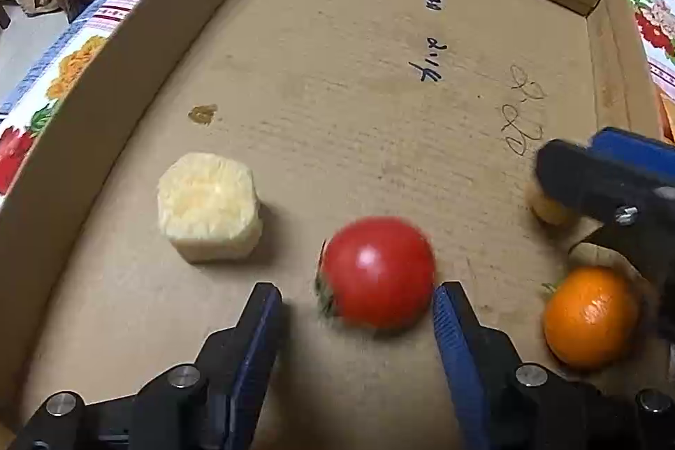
The pale peeled chunk at (209, 207) appears at a camera distance of 11.6 cm.
Seen from the camera, the cardboard tray at (98, 114) lies at a depth of 13.3 cm.
Straight-line distance, the pale peeled chunk at (209, 207) to the red tomato at (378, 272): 5.0 cm.
